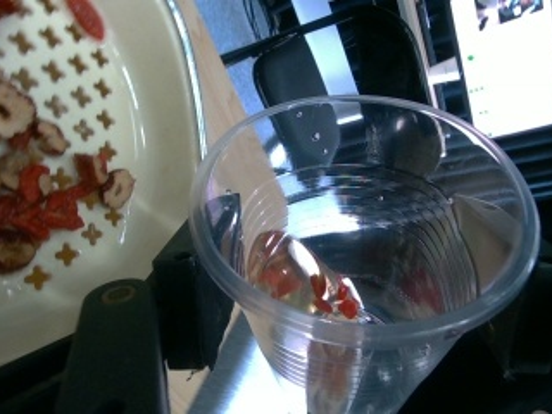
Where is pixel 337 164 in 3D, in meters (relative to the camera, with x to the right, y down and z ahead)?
(0.022, -0.015, 0.133)

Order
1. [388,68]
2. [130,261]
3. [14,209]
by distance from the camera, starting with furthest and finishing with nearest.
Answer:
[388,68]
[130,261]
[14,209]

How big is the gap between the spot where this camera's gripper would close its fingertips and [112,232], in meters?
0.084

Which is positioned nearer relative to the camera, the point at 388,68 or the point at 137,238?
the point at 137,238

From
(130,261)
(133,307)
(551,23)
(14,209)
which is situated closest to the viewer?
(133,307)

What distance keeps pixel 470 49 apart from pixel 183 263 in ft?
6.676

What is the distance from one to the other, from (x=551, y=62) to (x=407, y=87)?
1270mm

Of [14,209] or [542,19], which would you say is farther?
[542,19]

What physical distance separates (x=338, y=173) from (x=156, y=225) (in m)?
0.073

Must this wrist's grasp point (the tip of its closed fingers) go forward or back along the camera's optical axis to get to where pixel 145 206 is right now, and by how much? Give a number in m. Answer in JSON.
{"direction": "forward", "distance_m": 0.040}

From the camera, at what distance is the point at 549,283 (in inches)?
2.61

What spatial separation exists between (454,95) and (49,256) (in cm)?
201.2

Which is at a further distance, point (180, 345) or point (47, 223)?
point (47, 223)

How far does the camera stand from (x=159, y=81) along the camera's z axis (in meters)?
0.158

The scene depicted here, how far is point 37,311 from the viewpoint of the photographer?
0.378ft

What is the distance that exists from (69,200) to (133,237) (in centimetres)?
2.6

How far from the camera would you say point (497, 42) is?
5.448ft

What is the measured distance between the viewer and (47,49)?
0.439 ft

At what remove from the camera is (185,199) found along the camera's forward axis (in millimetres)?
152

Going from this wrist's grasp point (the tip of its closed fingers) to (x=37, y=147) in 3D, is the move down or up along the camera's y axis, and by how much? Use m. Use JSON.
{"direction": "up", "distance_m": 0.025}

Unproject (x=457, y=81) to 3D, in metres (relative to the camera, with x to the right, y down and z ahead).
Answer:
(0.897, -0.617, 1.773)

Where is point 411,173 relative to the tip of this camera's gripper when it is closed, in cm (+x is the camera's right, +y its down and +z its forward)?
(2.8, -1.8, 1.2)

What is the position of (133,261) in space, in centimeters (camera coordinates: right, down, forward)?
(-5.1, 2.0, 14.0)

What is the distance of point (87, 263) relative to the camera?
132 mm

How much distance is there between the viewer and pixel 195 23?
0.384 meters

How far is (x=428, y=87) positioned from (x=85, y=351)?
0.936m

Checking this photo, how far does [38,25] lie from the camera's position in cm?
13.2
